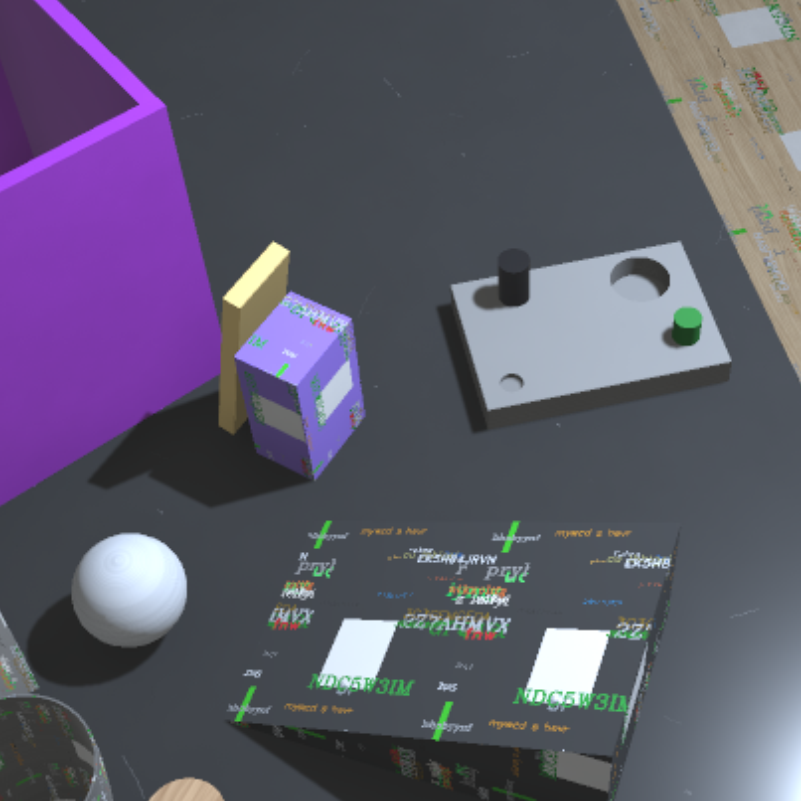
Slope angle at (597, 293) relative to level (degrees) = 0
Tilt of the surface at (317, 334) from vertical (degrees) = 90
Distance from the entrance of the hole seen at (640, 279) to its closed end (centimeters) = 1.6
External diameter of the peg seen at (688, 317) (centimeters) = 1.6
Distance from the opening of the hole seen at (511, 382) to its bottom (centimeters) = 0.4
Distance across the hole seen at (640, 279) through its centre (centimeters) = 3.5
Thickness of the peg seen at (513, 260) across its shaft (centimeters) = 1.9
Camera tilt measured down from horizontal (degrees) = 52
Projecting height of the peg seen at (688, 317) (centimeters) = 1.6
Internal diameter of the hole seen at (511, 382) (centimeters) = 1.3
